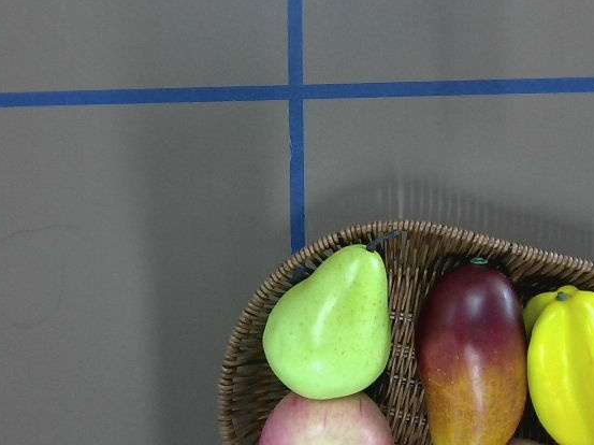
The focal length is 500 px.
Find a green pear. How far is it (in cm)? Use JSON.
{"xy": [328, 329], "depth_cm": 27.4}
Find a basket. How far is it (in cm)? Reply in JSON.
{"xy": [425, 250], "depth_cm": 31.6}
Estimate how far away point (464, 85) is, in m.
0.337
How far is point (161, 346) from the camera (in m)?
0.355
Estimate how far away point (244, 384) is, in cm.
32.3
